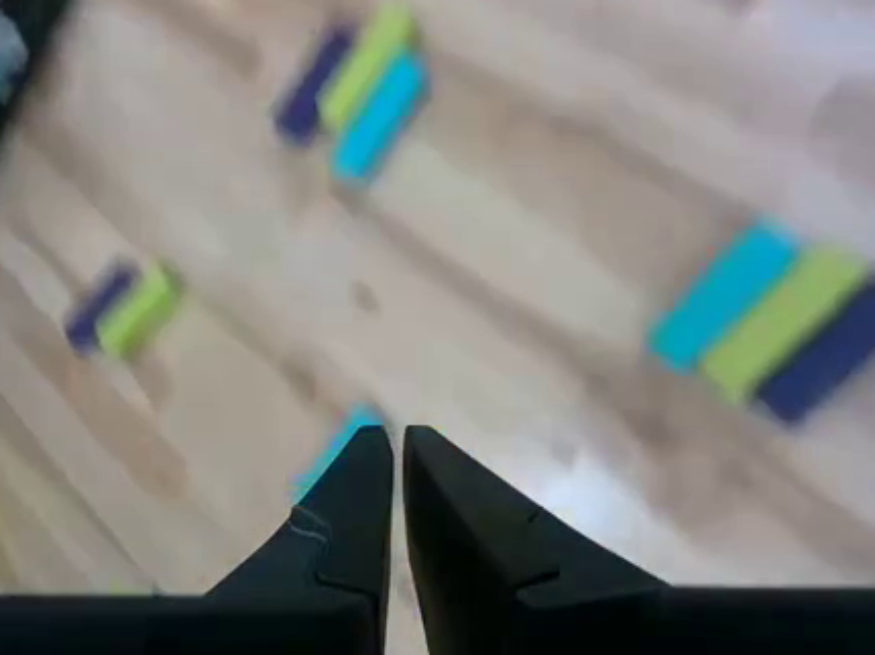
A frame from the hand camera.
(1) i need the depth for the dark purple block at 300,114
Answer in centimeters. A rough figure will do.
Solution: 42 cm
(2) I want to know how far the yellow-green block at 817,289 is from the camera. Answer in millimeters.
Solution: 293 mm
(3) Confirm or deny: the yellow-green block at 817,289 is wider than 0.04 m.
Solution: No
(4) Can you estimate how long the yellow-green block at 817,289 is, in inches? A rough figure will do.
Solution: 3 in
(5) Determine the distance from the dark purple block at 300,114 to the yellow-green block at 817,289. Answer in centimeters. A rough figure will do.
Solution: 30 cm
